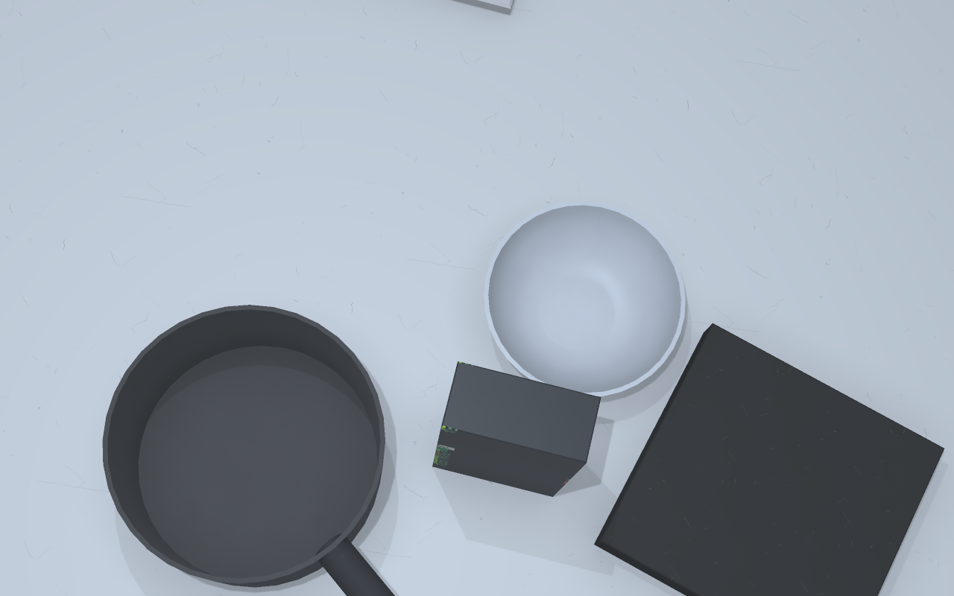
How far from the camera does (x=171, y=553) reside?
86.4cm

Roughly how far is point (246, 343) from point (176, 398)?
0.060 metres

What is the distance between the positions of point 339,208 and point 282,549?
0.240 metres

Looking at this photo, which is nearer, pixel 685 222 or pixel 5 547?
pixel 5 547

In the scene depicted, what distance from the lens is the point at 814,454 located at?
92.0 centimetres

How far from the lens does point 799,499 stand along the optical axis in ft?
2.991

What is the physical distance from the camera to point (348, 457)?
927mm

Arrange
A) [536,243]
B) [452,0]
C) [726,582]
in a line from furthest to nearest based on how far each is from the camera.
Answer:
[452,0] > [536,243] > [726,582]

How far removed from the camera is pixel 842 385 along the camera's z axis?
0.965 meters

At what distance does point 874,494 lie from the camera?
0.916m

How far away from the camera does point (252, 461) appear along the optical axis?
0.922 metres

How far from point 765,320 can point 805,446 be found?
0.327 feet

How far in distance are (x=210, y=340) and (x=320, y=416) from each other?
0.298ft

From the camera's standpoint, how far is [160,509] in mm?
910

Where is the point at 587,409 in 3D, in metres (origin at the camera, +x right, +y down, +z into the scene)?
(0.063, 0.063, 0.780)

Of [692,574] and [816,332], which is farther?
[816,332]

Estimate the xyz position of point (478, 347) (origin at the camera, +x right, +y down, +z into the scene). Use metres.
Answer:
(0.001, 0.034, 0.956)
